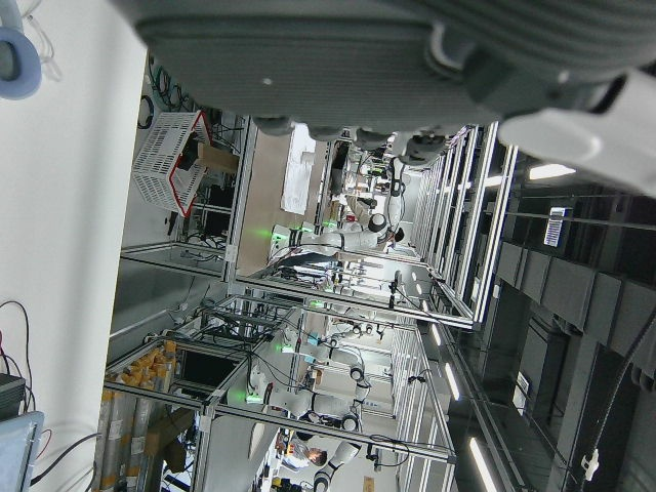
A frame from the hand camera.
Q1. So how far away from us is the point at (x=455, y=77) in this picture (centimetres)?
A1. Its depth is about 9.2cm.

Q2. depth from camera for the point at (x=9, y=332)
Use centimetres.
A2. 88.6cm from the camera.

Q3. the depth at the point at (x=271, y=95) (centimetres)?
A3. Close to 10.6cm.

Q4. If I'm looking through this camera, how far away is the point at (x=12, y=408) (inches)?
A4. 33.3in from the camera.

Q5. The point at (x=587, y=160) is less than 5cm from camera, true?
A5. No.

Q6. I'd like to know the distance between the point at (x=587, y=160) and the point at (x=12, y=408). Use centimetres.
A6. Estimated: 102.0cm.

